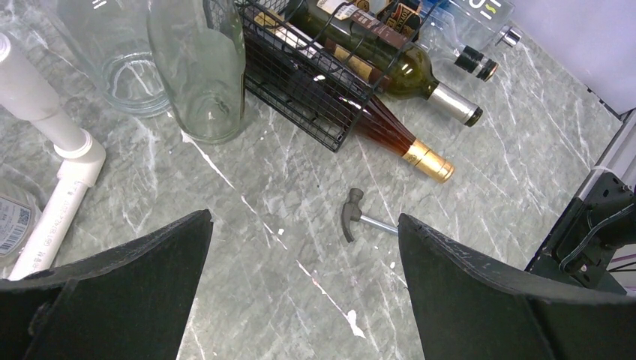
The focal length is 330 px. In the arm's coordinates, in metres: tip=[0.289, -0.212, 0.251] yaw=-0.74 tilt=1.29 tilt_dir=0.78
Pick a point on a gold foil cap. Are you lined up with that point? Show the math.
Gold foil cap: pixel (433, 165)
Spot straight below the gripper: (269, 277)
Gap right in the picture ≈ 0.187 m
Gap up in the picture ≈ 0.134 m
Picture right, in the arm's axes = (cos(yaw), sin(yaw)) = (cos(-0.74), sin(-0.74)) = (0.738, -0.674)
Picture up, in the arm's axes = (-sin(yaw), cos(yaw)) = (0.674, 0.738)
Move = gap right × picture right + gap up × picture up = 0.187 × (0.738, -0.674) + 0.134 × (0.674, 0.738) = (0.228, -0.027) m
Goal = tip + move = (0.289, -0.212) + (0.228, -0.027) = (0.517, -0.239) m
Length of the move = √(0.228² + (-0.027)²) = 0.230 m
Lined up (within 0.02 m)? 0.230 ≥ 0.02, so no
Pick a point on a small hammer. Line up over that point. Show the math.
Small hammer: pixel (352, 214)
Spot straight below the gripper: (269, 277)
Gap right in the picture ≈ 0.092 m
Gap up in the picture ≈ 0.076 m
Picture right, in the arm's axes = (cos(yaw), sin(yaw)) = (cos(-0.74), sin(-0.74)) = (0.738, -0.674)
Picture up, in the arm's axes = (-sin(yaw), cos(yaw)) = (0.674, 0.738)
Move = gap right × picture right + gap up × picture up = 0.092 × (0.738, -0.674) + 0.076 × (0.674, 0.738) = (0.119, -0.006) m
Goal = tip + move = (0.289, -0.212) + (0.119, -0.006) = (0.408, -0.218) m
Length of the move = √(0.119² + (-0.006)²) = 0.119 m
Lined up before moving (within 0.02 m)? 0.119 ≥ 0.02, so no
